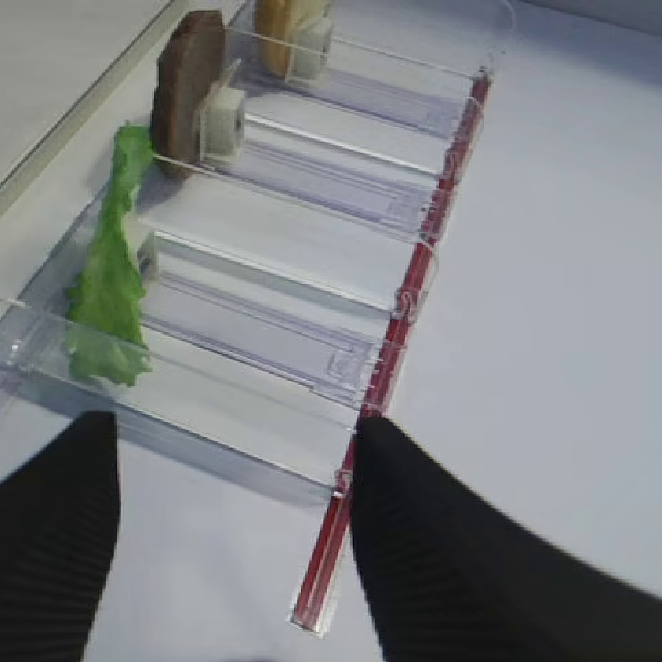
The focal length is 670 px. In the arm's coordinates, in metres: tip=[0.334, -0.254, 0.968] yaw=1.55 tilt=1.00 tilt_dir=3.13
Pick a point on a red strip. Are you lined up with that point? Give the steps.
Red strip: pixel (313, 596)
Going straight down, the gripper lands at: (247, 634)
Offset right in the picture ≈ 0.026 m
Offset up in the picture ≈ 0.014 m
Picture right, in the arm's axes = (cos(yaw), sin(yaw)) = (cos(1.55), sin(1.55)) = (0.021, 1.000)
Picture up, in the arm's axes = (-sin(yaw), cos(yaw)) = (-1.000, 0.021)
Move = offset right × picture right + offset up × picture up = 0.026 × (0.021, 1.000) + 0.014 × (-1.000, 0.021) = (-0.013, 0.026) m
Target = tip + move = (0.334, -0.254) + (-0.013, 0.026) = (0.321, -0.228) m
Length of the move = √((-0.013)² + 0.026²) = 0.029 m
Lined up (within 0.02 m)? 0.029 ≥ 0.02, so no
